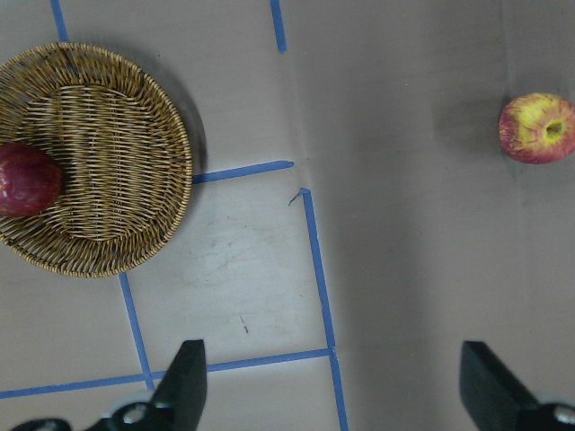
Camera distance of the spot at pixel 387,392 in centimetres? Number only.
52.3
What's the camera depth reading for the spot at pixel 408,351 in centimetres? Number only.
51.2
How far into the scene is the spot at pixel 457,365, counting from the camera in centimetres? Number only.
51.3
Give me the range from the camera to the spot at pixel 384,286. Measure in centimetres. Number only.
49.8
